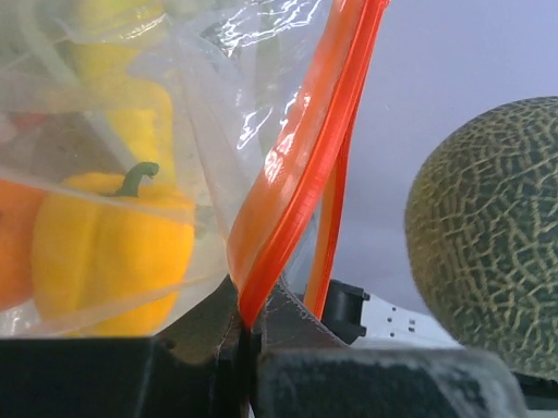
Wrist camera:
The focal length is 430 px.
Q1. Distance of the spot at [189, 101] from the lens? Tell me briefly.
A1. It's roughly 31.3 cm from the lens.

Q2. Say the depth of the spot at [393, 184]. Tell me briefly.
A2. That's 76.8 cm.

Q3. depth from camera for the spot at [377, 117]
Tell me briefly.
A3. It's 71.9 cm away.

